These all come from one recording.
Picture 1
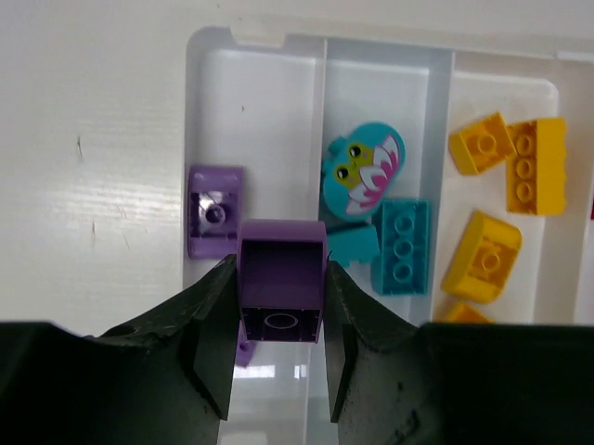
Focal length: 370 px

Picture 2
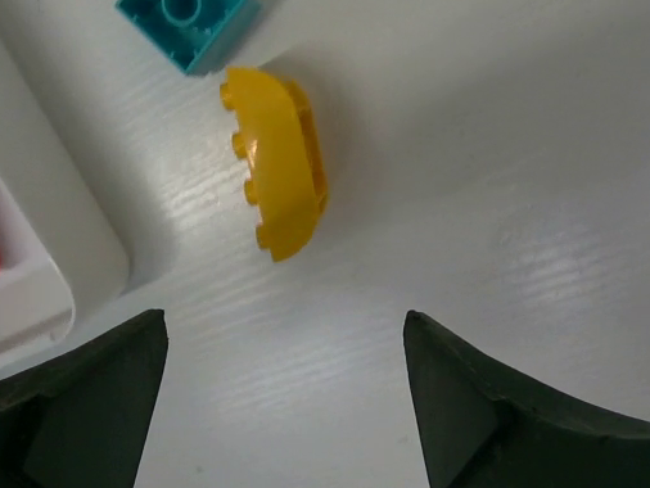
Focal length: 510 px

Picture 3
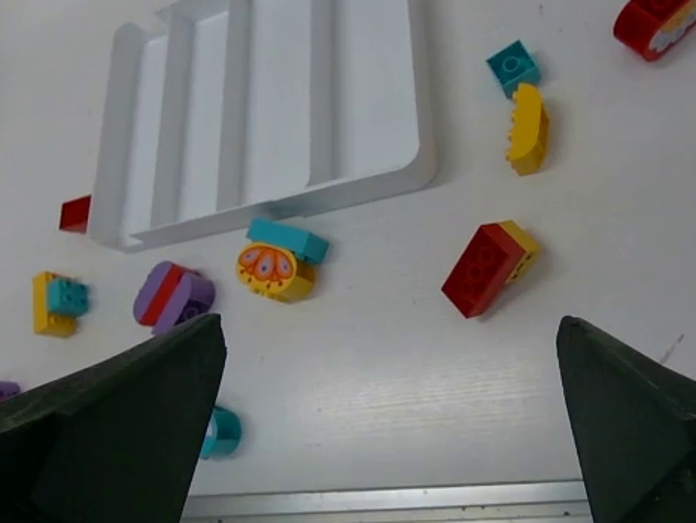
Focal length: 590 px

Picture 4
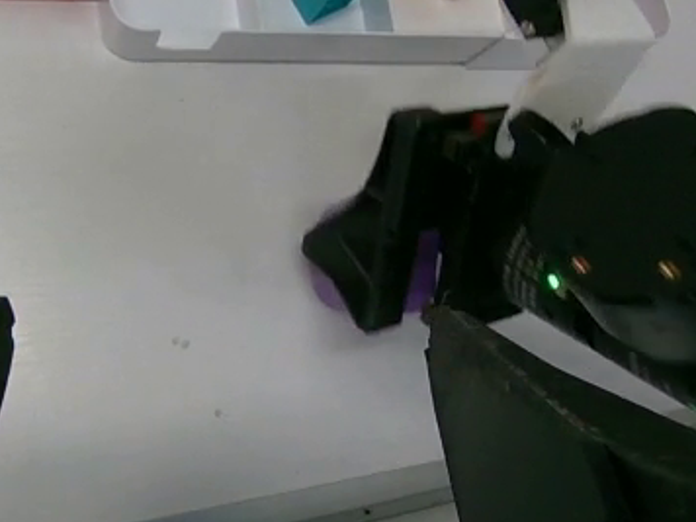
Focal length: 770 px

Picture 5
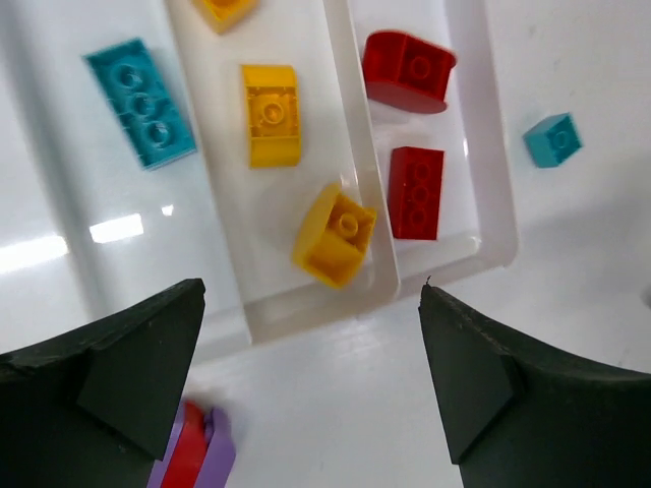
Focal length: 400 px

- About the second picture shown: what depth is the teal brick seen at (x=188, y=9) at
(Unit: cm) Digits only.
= 16
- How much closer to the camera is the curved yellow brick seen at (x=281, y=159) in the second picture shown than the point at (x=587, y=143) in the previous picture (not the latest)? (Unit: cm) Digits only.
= 8
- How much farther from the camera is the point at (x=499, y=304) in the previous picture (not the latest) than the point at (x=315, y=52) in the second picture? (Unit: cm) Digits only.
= 17
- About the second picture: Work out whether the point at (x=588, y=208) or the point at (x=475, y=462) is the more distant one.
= point at (x=588, y=208)
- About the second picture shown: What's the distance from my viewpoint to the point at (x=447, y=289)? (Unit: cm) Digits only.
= 20
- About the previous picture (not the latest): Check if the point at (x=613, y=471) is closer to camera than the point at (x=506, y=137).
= Yes
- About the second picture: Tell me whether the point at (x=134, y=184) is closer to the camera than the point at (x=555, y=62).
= No
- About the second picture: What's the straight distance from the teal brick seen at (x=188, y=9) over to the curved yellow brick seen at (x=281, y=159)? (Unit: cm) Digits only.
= 6
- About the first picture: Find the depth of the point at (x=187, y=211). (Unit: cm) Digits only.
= 22
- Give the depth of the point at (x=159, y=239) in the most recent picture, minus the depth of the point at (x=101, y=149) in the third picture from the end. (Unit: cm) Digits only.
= -40
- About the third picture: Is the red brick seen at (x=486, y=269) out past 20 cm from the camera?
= Yes
